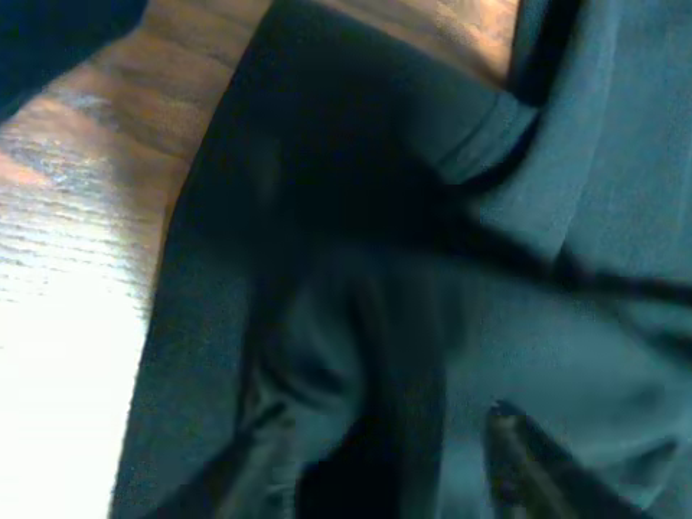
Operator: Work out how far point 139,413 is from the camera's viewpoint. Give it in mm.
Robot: 139 millimeters
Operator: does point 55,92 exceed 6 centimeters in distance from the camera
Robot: yes
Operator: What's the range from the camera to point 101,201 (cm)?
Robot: 13 centimeters
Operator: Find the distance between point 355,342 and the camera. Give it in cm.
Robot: 15 centimeters
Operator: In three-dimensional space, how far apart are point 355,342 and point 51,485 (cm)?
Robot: 9 centimeters
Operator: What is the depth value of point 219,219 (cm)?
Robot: 13 centimeters
